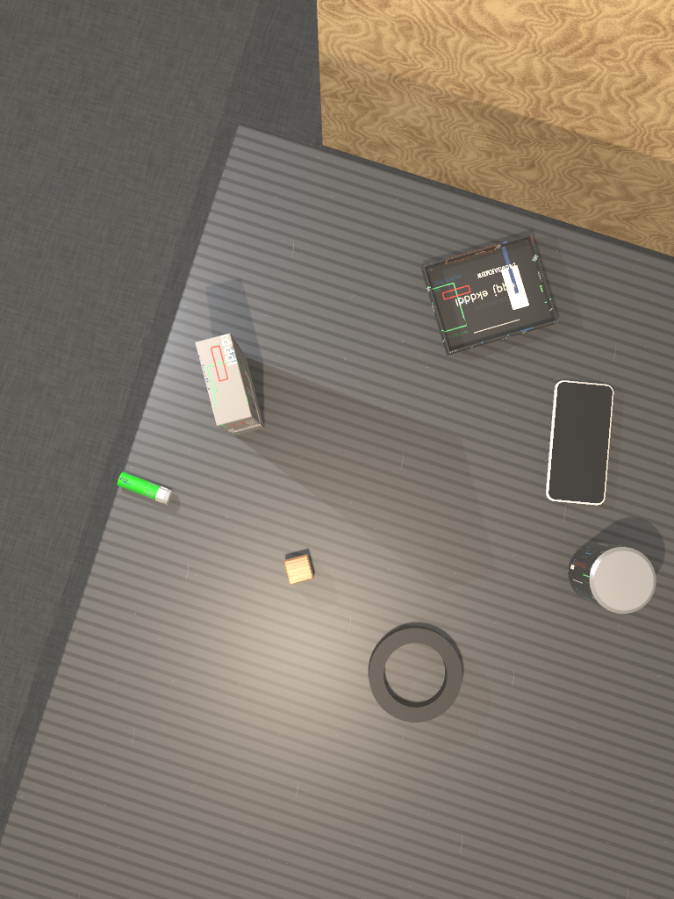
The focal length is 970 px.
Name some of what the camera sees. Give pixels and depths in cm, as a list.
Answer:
- battery (145, 488): 117.5 cm
- can (612, 577): 107.9 cm

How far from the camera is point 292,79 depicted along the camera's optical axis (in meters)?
2.174

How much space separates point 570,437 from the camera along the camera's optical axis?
1188 millimetres

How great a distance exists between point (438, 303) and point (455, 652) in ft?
1.392

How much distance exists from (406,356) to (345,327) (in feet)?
0.276

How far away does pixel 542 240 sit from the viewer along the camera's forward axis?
1207 millimetres

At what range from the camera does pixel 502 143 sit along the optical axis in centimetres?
184.7

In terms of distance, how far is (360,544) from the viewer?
1.191 meters

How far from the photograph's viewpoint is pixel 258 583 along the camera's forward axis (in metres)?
1.189

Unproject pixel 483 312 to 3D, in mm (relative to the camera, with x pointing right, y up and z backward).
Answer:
(180, 168, -1200)

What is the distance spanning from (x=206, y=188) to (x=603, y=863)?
1585 mm

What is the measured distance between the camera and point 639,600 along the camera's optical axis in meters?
1.078

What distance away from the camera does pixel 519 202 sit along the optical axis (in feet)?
6.987

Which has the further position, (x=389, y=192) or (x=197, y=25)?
(x=197, y=25)

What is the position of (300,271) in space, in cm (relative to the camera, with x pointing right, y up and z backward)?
(-4.5, 22.0, -120.5)

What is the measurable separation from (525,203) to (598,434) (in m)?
1.072

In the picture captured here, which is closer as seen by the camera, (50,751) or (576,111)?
(50,751)

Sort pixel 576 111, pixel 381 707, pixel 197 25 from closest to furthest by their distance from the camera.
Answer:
pixel 381 707 → pixel 576 111 → pixel 197 25
